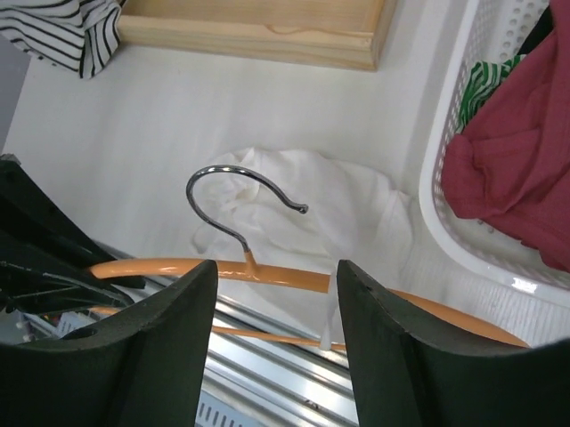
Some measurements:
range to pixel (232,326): 42.9 centimetres
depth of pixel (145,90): 52.5 centimetres
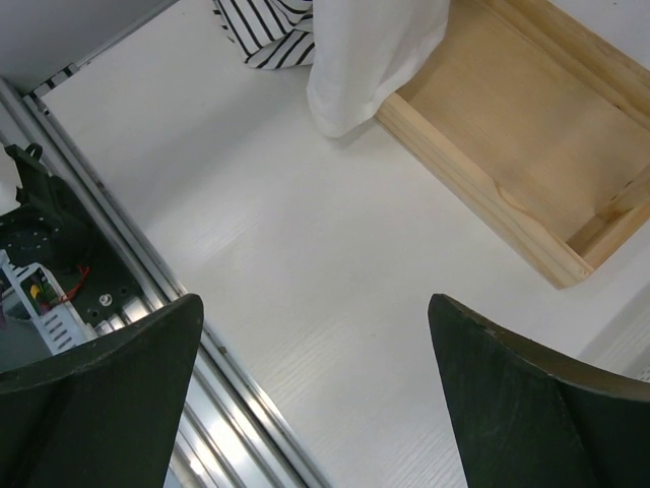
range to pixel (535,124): 47.6 centimetres
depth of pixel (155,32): 56.6 centimetres
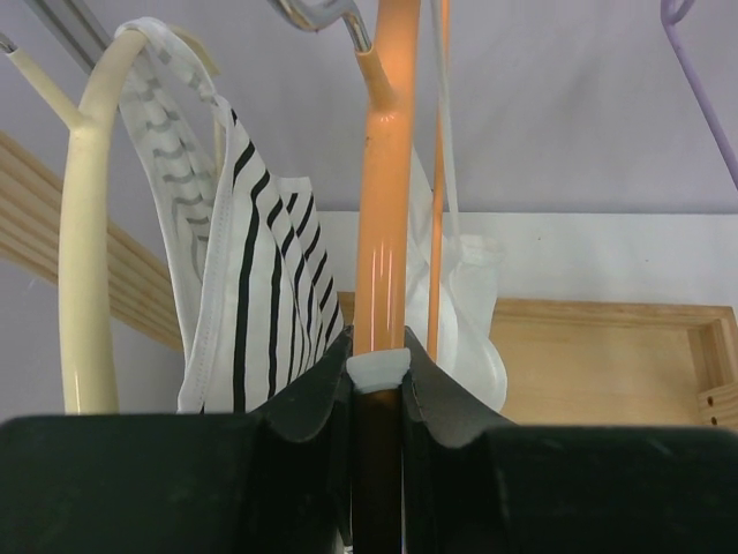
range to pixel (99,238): 12.9 centimetres
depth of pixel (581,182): 60.9 centimetres
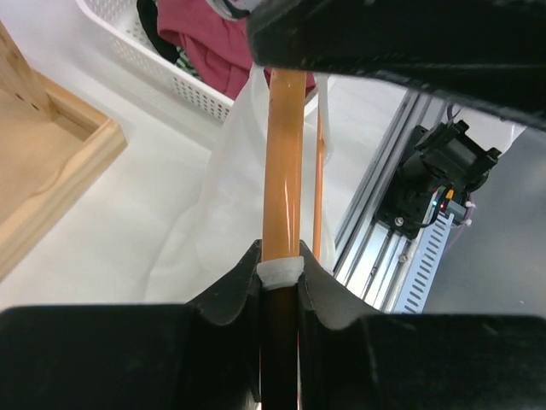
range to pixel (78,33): 49.2 centimetres
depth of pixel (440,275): 48.4 centimetres
